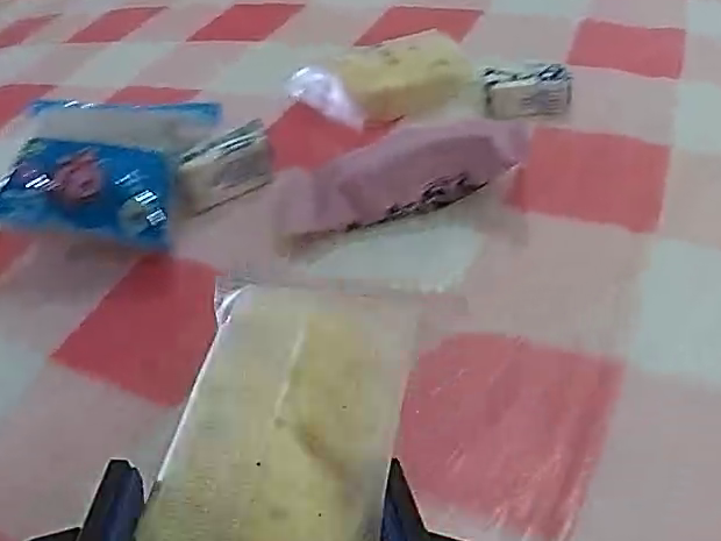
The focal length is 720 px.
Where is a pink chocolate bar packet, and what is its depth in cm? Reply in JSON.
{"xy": [422, 169], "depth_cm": 22.7}
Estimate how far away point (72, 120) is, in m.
0.265
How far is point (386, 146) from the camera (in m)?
0.234
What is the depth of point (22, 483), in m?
0.192
